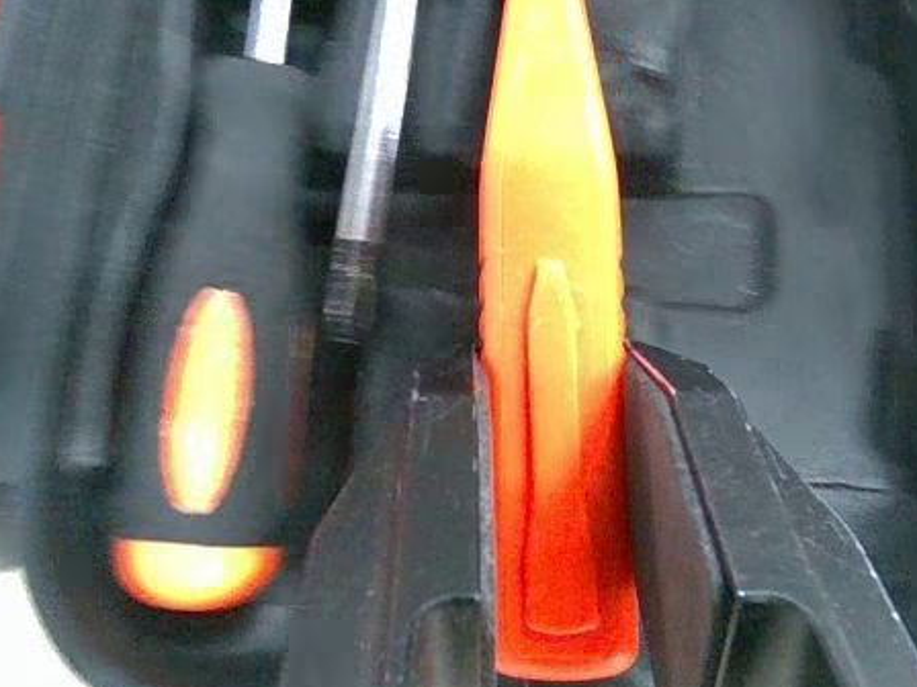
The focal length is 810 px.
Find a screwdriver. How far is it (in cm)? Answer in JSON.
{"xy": [551, 207], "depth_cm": 9.0}
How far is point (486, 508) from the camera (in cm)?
6.6
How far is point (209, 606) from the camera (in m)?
0.109
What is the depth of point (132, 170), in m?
0.117
